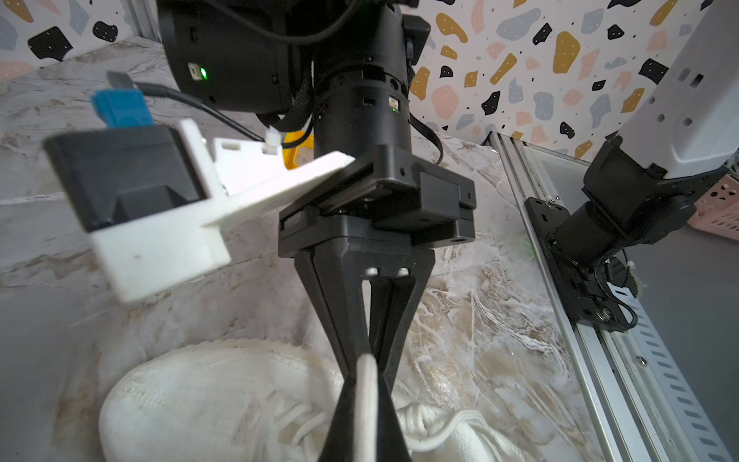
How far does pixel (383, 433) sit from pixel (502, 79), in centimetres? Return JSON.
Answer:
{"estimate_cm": 61.2}
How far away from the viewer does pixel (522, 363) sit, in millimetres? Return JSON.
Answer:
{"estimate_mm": 245}
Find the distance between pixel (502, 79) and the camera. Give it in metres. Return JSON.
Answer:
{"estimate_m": 0.503}
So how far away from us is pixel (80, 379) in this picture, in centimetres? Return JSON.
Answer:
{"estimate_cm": 16.5}
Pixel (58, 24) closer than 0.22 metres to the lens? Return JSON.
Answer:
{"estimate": false}
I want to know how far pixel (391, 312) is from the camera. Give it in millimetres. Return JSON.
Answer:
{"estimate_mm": 137}
